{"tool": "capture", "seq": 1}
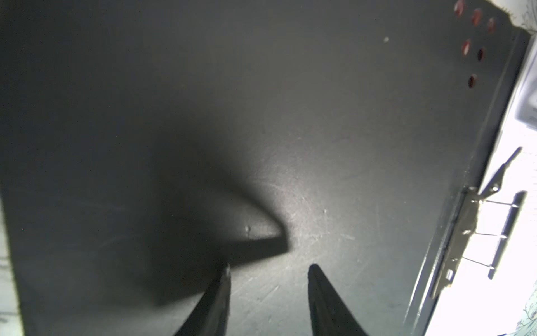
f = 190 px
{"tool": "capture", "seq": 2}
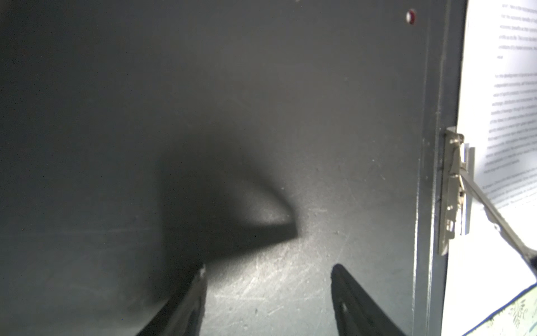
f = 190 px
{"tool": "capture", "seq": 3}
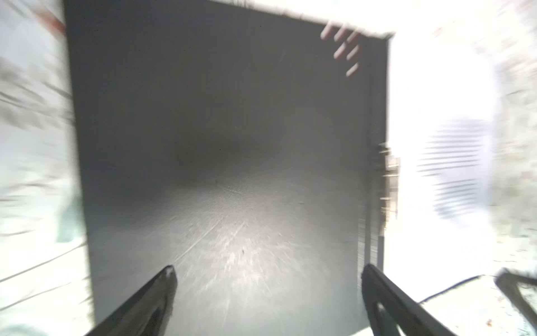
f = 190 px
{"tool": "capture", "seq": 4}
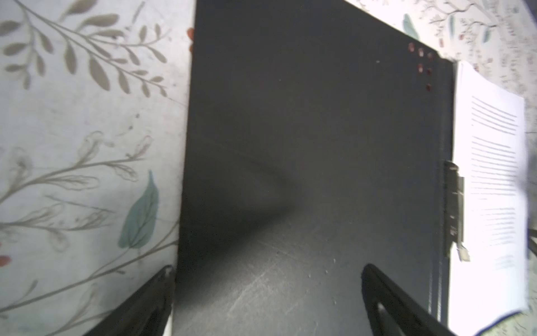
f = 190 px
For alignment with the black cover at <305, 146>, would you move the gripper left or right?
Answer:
Right
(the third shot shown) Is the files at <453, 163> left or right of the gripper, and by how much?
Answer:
261 mm to the right
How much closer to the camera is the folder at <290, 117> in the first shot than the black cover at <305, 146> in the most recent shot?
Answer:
42 mm
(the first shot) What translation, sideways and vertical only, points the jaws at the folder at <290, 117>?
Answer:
11 mm to the right; 68 mm up
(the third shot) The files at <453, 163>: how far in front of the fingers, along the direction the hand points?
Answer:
Around 173 mm
